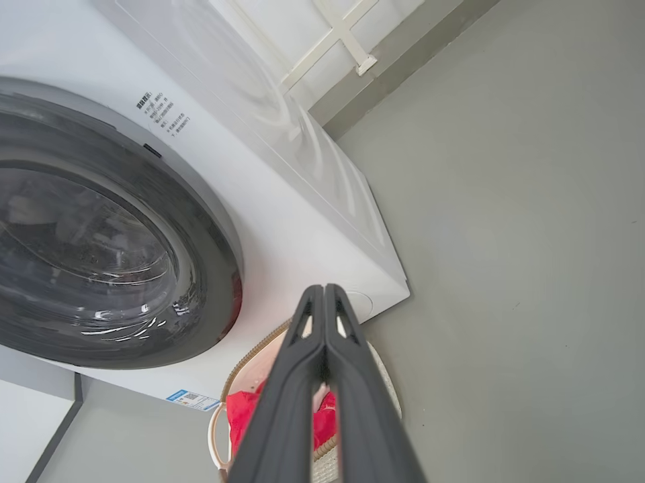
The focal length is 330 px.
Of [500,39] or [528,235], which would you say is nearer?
[528,235]

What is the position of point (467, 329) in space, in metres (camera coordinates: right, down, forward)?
(0.220, 0.135, 0.501)

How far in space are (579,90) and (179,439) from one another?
3.928ft

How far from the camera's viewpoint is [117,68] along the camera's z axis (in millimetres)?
319

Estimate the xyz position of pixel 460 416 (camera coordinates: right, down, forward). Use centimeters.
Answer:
(18.7, 23.8, 43.6)

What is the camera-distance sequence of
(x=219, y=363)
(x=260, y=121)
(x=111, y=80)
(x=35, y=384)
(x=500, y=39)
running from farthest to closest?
(x=35, y=384) → (x=500, y=39) → (x=219, y=363) → (x=260, y=121) → (x=111, y=80)

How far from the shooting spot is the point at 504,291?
1.628ft

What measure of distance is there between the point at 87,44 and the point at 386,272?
459 millimetres

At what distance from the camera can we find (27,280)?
0.505 meters

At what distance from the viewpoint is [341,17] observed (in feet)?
3.684

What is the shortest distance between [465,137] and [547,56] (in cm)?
22.9

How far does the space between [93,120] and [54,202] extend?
16.8 cm

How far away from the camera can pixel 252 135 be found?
15.98 inches

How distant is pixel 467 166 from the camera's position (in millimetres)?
709

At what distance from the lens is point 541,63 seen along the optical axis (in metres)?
0.734

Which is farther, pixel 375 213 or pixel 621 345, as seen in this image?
pixel 375 213

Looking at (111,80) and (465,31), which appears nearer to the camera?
(111,80)

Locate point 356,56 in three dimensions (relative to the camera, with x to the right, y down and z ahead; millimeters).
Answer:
(111, -626, 1176)

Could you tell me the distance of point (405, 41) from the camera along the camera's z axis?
1.131m

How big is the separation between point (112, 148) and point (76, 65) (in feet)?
0.267

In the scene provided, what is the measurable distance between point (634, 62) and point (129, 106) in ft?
2.549

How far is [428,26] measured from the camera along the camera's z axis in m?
1.080

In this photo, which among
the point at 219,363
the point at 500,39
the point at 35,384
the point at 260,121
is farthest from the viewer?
the point at 35,384
